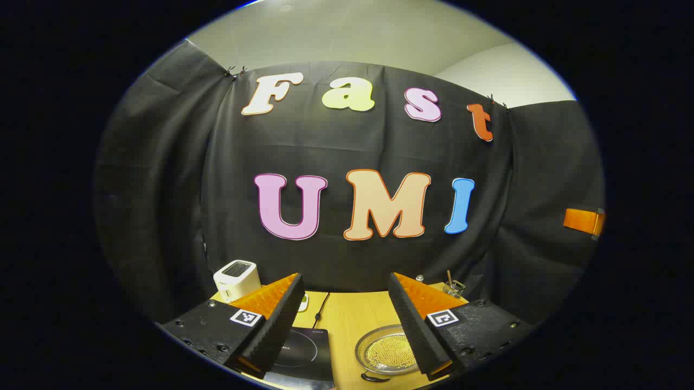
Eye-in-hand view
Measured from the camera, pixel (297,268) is 68.9 cm away.
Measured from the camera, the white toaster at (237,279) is 47.5 cm away.
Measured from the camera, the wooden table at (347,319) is 51.0 cm away.
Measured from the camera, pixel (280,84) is 64.8 cm away.
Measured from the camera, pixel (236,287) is 45.2 cm away.
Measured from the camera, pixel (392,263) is 69.4 cm away.
